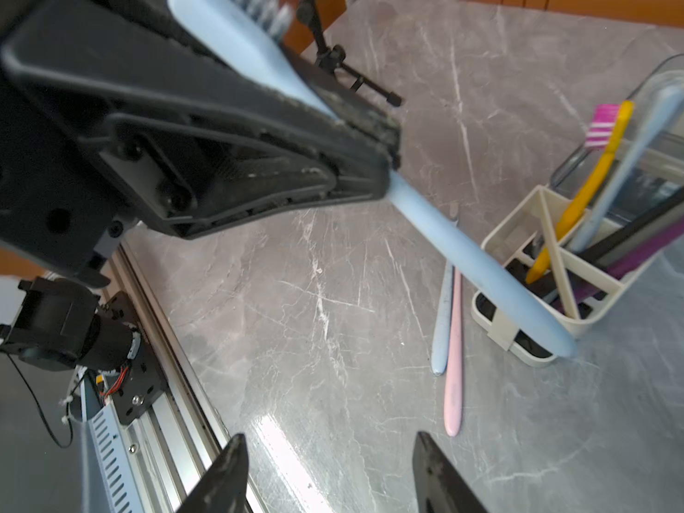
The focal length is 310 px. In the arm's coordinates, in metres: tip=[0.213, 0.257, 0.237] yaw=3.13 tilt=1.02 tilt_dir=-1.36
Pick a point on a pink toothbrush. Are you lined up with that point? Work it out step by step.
Pink toothbrush: pixel (453, 370)
Spot straight below the gripper: (414, 458)
Offset right in the image ~ 0.045 m
Offset up in the image ~ 0.068 m
Image right, in the arm's axes = (cos(yaw), sin(yaw)) = (cos(3.13), sin(3.13)) = (-1.000, 0.012)
Image up, in the arm's axes = (-sin(yaw), cos(yaw)) = (-0.012, -1.000)
Move = offset right * image right + offset up * image up = 0.045 * (-1.000, 0.012) + 0.068 * (-0.012, -1.000) = (-0.046, -0.067) m
New position = tip + move = (0.213, 0.257) + (-0.046, -0.067) = (0.167, 0.190) m
Length of the move = sqrt((-0.046)**2 + (-0.067)**2) = 0.081 m
Lined up (within 0.02 m)? 0.081 >= 0.02, so no
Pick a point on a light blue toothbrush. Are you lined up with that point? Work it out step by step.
Light blue toothbrush: pixel (473, 255)
Spot straight below the gripper: (414, 458)
Offset right in the image ~ 0.049 m
Offset up in the image ~ 0.050 m
Image right, in the arm's axes = (cos(yaw), sin(yaw)) = (cos(3.13), sin(3.13)) = (-1.000, 0.012)
Image up, in the arm's axes = (-sin(yaw), cos(yaw)) = (-0.012, -1.000)
Move = offset right * image right + offset up * image up = 0.049 * (-1.000, 0.012) + 0.050 * (-0.012, -1.000) = (-0.050, -0.049) m
New position = tip + move = (0.213, 0.257) + (-0.050, -0.049) = (0.163, 0.208) m
Length of the move = sqrt((-0.050)**2 + (-0.049)**2) = 0.070 m
Lined up (within 0.02 m)? 0.070 >= 0.02, so no
